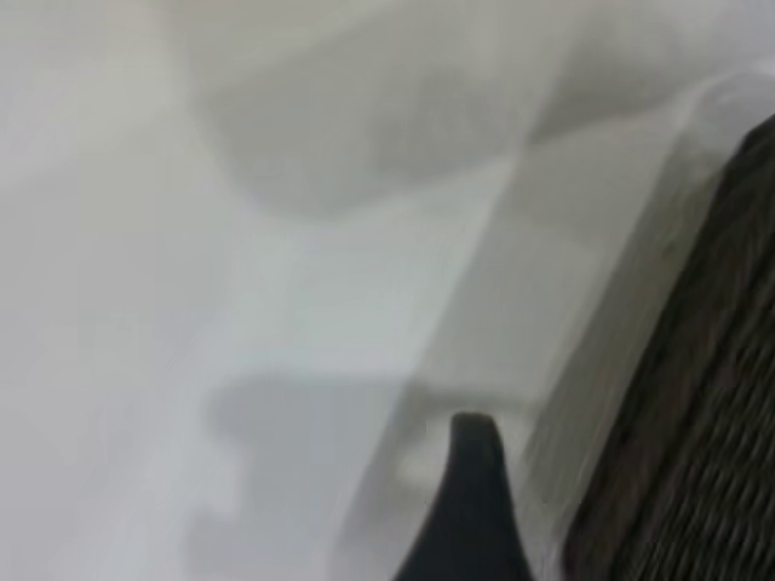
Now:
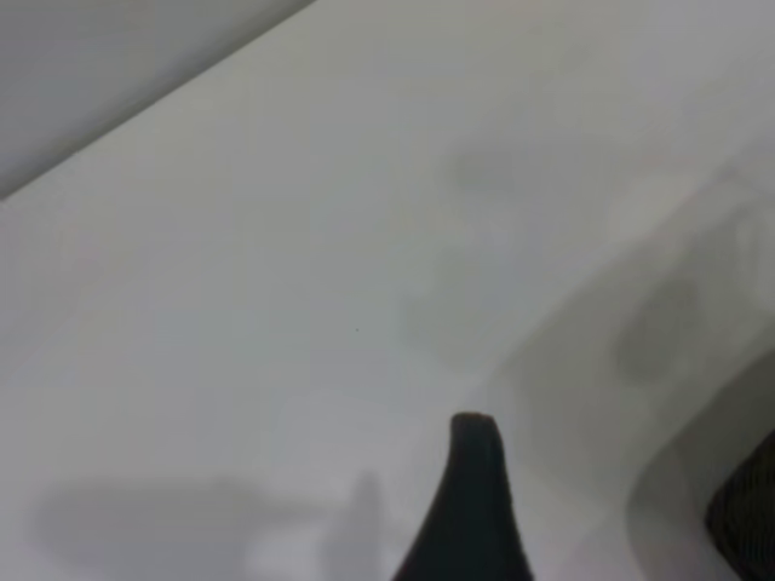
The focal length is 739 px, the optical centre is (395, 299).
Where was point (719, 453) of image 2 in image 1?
[552, 485]
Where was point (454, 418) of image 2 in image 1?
on the gripper
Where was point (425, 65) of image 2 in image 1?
[60, 166]
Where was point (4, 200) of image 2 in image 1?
out of view
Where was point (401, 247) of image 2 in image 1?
[107, 410]
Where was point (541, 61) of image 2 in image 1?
[201, 93]
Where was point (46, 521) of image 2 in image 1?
out of view
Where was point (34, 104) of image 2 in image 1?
out of view
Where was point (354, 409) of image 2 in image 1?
out of view
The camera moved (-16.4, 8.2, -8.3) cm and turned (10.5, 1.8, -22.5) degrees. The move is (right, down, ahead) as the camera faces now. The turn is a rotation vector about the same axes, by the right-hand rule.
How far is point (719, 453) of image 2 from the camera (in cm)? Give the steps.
In image 1: (552, 485)
Lens distortion: small
With the camera's turn undone = (552, 485) rotated by (-10.5, -1.8, 22.5) degrees = (423, 679)
Parallax in x = 423 - 719 = -296 px
Pixels from centre = 423 - 395 = 28 px
Depth = (focal length · move right - pixels from centre · move ahead) / parallax = (739 · (-16.4) - 28 · (-8.3)) / (-296) = (-12119.6 - (-232.4)) / (-296) = -11887.2 / (-296) = 40.2 cm
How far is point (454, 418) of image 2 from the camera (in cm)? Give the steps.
In image 1: it moves with the camera, so can't triangulate
Depth ≈ 38.2 cm
